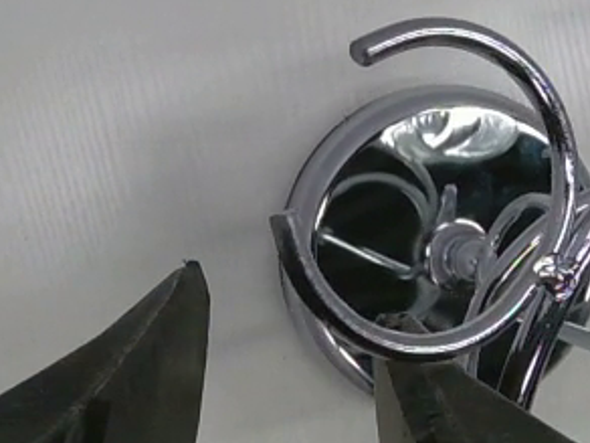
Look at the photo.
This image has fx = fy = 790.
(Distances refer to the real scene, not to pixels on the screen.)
Calculate the distance from the point at (223, 435) to the point at (116, 81). As the crow flies, the point at (223, 435) to the point at (116, 81) is 6.3 inches.
What's the depth to the point at (213, 361)? The depth of the point at (213, 361) is 13.6 inches.
From the camera, how far is the point at (116, 81)? The camera's distance to the point at (116, 81) comes out to 13.0 inches.
